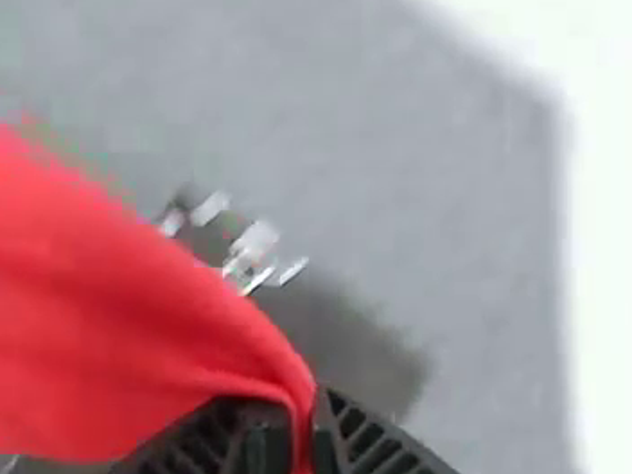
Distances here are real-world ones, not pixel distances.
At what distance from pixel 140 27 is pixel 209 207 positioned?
93mm

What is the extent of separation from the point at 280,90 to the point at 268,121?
0.023 metres

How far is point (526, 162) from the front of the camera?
0.589 metres

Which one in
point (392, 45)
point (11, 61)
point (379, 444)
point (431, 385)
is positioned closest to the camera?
point (379, 444)

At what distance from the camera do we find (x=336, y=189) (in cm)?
45.9

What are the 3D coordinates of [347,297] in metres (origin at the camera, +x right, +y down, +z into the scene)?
(0.017, 0.033, 0.442)

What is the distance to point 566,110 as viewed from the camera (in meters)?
0.648

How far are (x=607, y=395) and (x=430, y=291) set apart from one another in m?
0.180

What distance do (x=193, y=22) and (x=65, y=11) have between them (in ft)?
0.226

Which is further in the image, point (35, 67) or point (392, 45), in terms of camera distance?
point (392, 45)

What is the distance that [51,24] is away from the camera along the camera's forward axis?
37.3 cm

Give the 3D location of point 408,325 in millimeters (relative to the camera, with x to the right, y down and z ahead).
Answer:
(54, 52, 465)

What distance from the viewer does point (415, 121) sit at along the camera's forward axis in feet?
1.705

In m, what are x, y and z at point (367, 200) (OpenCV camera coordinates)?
(0.030, -0.021, 0.473)

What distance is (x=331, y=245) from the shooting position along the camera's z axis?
445 millimetres

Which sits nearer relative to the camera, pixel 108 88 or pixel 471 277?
pixel 108 88

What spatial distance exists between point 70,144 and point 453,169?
26.0 cm

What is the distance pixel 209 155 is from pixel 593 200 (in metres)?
0.343

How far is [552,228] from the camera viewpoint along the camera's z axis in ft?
1.926

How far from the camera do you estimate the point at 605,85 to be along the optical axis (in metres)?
0.643

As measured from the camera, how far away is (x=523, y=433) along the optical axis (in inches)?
19.85

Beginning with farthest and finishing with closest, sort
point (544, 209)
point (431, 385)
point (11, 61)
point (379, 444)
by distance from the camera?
1. point (544, 209)
2. point (431, 385)
3. point (11, 61)
4. point (379, 444)

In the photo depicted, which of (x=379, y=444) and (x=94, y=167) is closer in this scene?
(x=379, y=444)
